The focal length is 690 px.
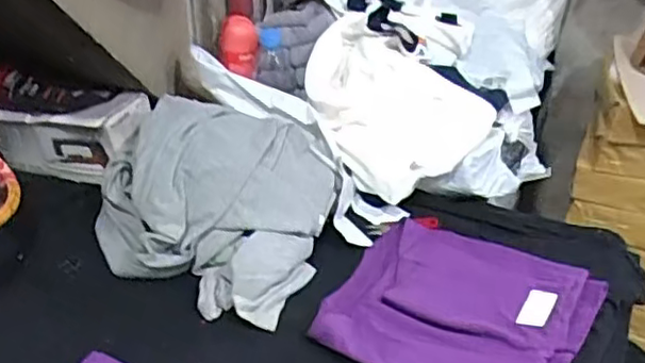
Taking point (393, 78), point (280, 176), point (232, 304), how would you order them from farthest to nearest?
point (393, 78) → point (280, 176) → point (232, 304)

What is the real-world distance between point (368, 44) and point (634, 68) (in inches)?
22.87

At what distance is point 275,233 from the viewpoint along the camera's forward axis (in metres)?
0.889

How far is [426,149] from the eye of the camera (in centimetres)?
99.6

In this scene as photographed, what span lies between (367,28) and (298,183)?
27.9 centimetres

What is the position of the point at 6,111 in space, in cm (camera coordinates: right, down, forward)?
(-48.2, -10.7, 104.8)

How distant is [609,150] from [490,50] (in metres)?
0.372

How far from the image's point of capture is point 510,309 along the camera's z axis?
84.7 centimetres

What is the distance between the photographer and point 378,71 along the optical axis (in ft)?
3.414

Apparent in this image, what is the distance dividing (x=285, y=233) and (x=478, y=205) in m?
0.299

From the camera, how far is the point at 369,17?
1.081 m

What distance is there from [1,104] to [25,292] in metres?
0.318

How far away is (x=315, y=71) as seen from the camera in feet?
3.514

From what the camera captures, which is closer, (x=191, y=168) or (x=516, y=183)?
(x=191, y=168)

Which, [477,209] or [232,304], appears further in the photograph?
[477,209]

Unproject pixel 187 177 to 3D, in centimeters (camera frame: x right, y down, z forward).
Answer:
(-17.5, -0.6, 90.0)

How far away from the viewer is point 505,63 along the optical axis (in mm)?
1156

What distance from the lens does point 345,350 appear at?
78.9 centimetres

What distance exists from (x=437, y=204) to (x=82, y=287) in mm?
509

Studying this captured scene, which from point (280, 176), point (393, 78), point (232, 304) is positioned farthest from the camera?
point (393, 78)

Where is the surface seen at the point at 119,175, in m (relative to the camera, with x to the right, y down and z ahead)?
(-0.288, -0.009, 0.978)

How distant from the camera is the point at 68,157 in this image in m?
1.072

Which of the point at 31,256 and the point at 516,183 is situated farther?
the point at 516,183
